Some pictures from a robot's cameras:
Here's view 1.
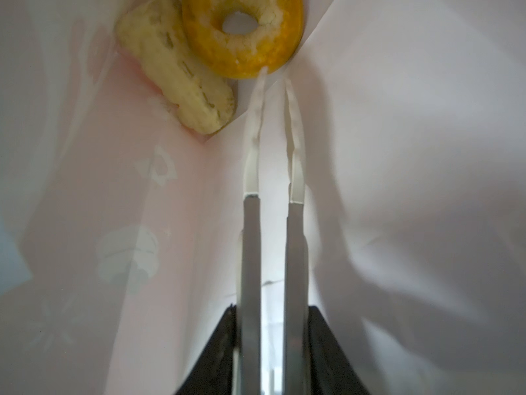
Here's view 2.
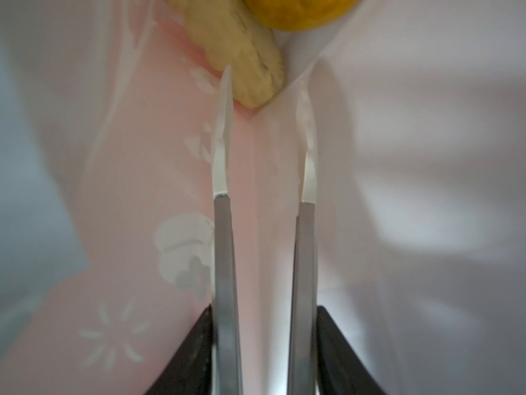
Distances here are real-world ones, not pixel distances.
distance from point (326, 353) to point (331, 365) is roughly 0.4 cm
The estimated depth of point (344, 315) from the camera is 15.4 cm.
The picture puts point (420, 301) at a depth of 12.2 cm.
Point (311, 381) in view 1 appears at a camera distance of 7.8 cm.
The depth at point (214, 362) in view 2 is 8.1 cm.
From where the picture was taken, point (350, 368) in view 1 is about 6.4 cm away.
